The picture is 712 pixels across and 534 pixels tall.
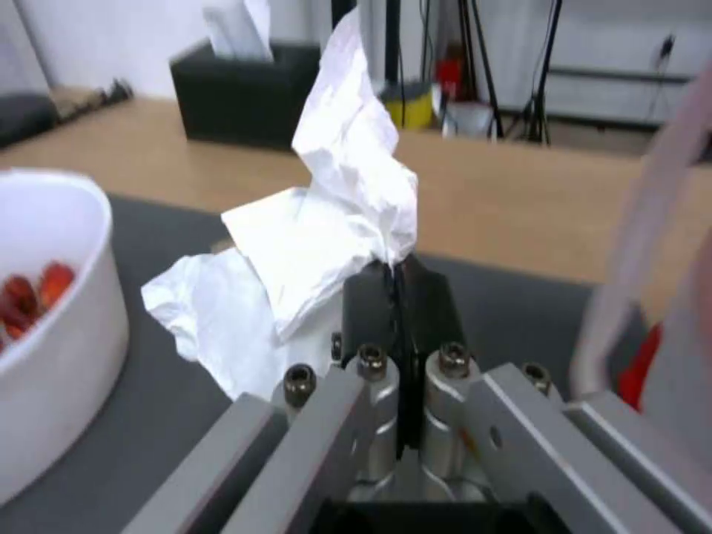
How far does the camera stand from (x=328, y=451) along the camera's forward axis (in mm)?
67

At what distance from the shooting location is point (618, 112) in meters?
2.38

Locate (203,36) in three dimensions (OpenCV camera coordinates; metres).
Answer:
(-0.279, -0.306, 0.644)

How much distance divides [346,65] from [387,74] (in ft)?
3.83

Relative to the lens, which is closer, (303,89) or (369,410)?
(369,410)

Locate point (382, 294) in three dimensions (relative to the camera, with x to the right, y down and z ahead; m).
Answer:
(0.008, 0.008, 0.120)

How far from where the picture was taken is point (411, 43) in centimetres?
154.2

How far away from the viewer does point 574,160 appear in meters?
0.54

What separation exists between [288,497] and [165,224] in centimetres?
45.6

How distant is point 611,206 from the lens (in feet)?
1.50

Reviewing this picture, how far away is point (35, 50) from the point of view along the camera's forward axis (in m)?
0.76

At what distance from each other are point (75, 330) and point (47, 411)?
4.3cm

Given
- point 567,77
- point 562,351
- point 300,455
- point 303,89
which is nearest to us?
point 300,455

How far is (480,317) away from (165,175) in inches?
18.14

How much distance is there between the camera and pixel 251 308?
15.7cm

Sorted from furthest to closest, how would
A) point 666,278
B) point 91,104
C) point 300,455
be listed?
1. point 91,104
2. point 666,278
3. point 300,455

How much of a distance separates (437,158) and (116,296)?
43.0 centimetres

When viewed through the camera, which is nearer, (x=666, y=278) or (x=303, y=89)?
(x=666, y=278)

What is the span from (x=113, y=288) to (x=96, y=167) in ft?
1.15

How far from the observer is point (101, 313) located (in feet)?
0.88

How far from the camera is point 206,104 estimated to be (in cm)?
56.0

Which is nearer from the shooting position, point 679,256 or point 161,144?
point 679,256

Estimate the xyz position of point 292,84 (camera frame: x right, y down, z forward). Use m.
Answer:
(-0.096, -0.195, 0.520)
